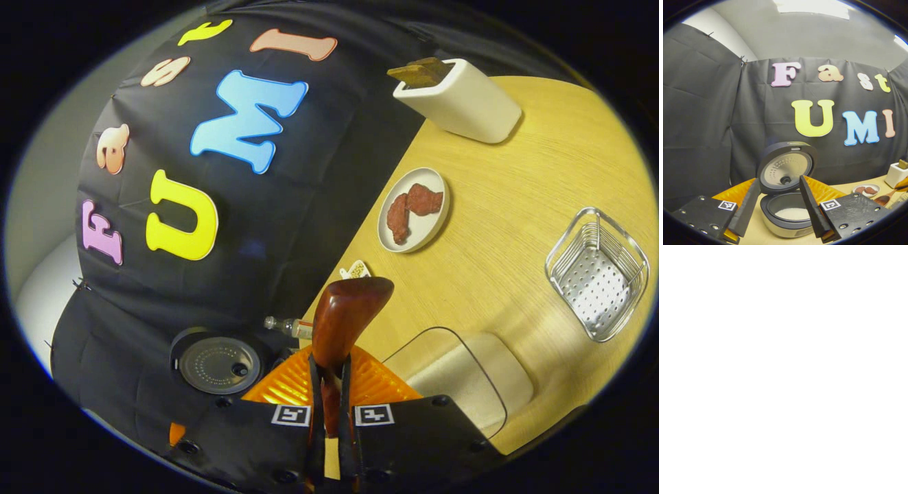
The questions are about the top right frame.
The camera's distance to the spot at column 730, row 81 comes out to 34.2 inches.
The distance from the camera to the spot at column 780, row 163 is 13.7 inches.
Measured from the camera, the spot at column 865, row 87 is 32.6 inches away.
